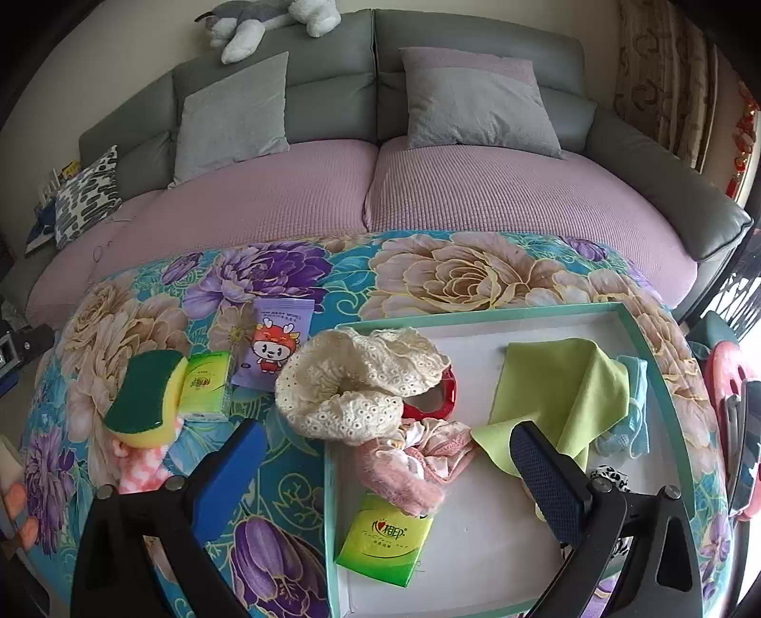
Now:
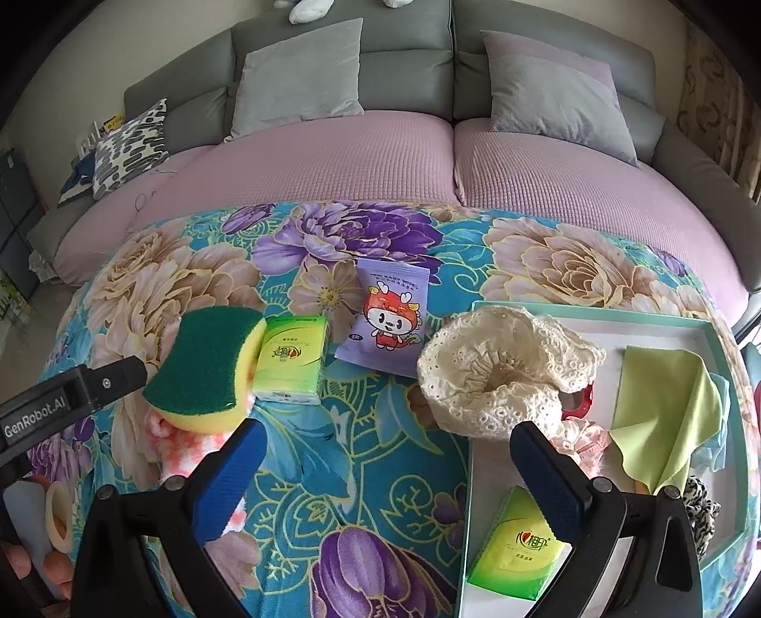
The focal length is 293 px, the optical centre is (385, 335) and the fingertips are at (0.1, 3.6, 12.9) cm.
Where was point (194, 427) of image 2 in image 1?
[140, 444]
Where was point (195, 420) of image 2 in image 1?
[137, 437]
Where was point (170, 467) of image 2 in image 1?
[125, 475]
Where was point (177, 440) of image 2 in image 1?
[132, 457]
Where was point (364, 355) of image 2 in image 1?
[254, 379]
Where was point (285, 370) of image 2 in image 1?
[198, 396]
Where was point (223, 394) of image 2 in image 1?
[154, 417]
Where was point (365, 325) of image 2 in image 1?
[252, 356]
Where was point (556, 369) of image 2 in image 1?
[379, 377]
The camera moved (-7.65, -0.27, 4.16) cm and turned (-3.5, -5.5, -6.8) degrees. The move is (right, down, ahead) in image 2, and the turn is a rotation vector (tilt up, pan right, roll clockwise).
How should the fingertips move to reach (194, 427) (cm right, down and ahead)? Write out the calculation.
Match in image 1: (140, 444)
Lens distortion: too large to triangulate
Depth ≈ 14.9 cm
Right of the camera ≈ -12.0 cm
Down from the camera ≈ 5.8 cm
Offset = (right, down, depth) - fingertips = (-12.0, 5.8, 14.9) - (0.1, 3.6, 12.9) = (-12.1, 2.2, 2.0) cm
Would closing now pinch that exact spot? no
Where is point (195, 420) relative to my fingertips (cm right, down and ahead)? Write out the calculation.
Match in image 1: (137, 437)
Lens distortion: too large to triangulate
Depth ≈ 14.4 cm
Right of the camera ≈ -11.4 cm
Down from the camera ≈ 5.1 cm
Offset = (right, down, depth) - fingertips = (-11.4, 5.1, 14.4) - (0.1, 3.6, 12.9) = (-11.5, 1.5, 1.5) cm
Would closing now pinch that exact spot? no
